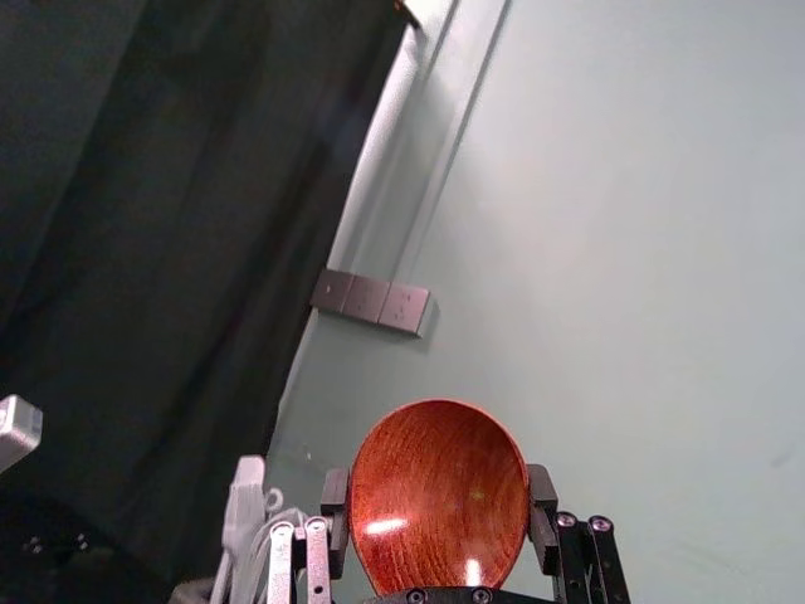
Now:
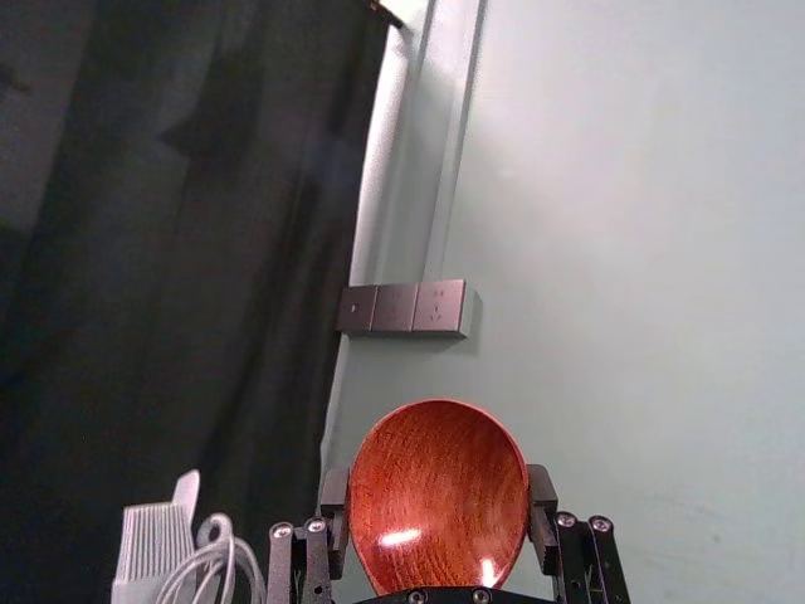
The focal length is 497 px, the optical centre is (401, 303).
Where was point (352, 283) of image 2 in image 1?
[330, 266]
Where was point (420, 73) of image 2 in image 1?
[427, 80]
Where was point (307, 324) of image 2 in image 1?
[286, 294]
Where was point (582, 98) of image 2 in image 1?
[558, 160]
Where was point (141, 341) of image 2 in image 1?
[144, 291]
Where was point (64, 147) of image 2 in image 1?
[102, 105]
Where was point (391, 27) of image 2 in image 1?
[409, 26]
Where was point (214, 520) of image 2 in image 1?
[272, 492]
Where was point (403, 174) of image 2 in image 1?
[392, 174]
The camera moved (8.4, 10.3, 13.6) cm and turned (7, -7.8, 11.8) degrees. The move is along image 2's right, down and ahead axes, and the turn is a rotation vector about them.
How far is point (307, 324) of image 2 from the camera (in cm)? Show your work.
Same point in image 1: (286, 294)
Lens distortion: small
With the camera's turn undone = (286, 294) rotated by (-7, 7.8, -11.8) degrees = (361, 371)
Shift in x = 361 − 307 = 54 px
Pixels from centre = 361 − 401 = -40 px
Depth = (focal length × move right − pixels from centre × move ahead) ÷ shift = (497 × 8.4 − (-40) × 13.6) ÷ 54 = (4174.8 − (-544)) ÷ 54 = 4718.8 ÷ 54 = 87.4 cm
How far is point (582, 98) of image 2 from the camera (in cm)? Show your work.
Same point in image 1: (558, 160)
Lens distortion: small
With the camera's turn undone = (558, 160) rotated by (-7, 7.8, -11.8) degrees = (602, 182)
Shift in y = 182 − 98 = 84 px
Pixels from centre = 182 − 303 = -121 px
Depth = (focal length × move down − pixels from centre × move ahead) ÷ shift = (497 × 10.3 − (-121) × 13.6) ÷ 84 = (5119.1 − (-1645.6)) ÷ 84 = 6764.7 ÷ 84 = 80.5 cm
